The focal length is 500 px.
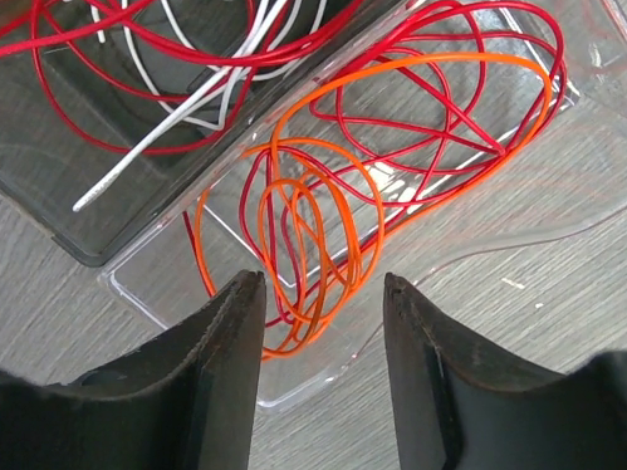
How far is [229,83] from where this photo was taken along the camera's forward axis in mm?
138

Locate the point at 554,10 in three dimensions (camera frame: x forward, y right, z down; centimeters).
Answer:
(16.6, 8.4, -7.8)

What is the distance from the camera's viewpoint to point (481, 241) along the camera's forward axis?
21.2cm

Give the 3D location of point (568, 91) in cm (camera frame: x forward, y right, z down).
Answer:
(17.7, 9.5, -5.4)

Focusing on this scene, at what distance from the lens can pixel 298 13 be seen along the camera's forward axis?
0.174 metres

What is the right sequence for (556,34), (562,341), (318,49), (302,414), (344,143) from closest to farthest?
(318,49) → (556,34) → (344,143) → (562,341) → (302,414)

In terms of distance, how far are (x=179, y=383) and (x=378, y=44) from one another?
10.6 centimetres

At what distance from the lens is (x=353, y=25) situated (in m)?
0.128

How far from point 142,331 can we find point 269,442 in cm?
9.9

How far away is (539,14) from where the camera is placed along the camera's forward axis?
6.27 inches

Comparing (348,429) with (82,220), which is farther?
(348,429)

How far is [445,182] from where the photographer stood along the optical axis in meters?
0.200

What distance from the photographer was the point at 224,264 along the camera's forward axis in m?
0.232

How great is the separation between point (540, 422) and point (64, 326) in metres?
0.268

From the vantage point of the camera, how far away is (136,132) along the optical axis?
0.205 meters

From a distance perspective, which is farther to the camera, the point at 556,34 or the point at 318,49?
the point at 556,34

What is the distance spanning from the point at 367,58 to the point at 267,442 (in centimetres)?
22.9
